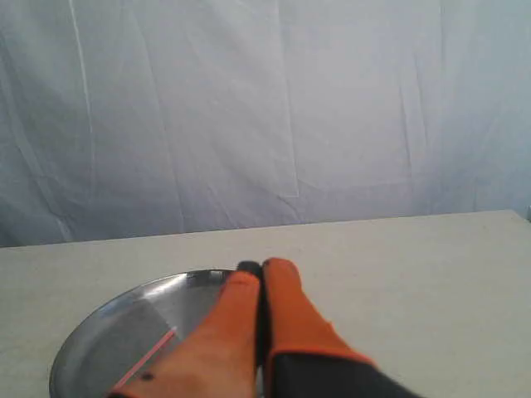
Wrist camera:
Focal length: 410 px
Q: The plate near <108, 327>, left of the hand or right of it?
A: Left
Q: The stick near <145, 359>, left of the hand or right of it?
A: Left
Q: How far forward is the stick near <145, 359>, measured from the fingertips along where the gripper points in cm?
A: 24.4 cm
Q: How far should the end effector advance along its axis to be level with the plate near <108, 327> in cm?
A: 30.2 cm
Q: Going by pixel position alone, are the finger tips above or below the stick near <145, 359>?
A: Above
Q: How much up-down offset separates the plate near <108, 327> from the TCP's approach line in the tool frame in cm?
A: 26.2 cm down
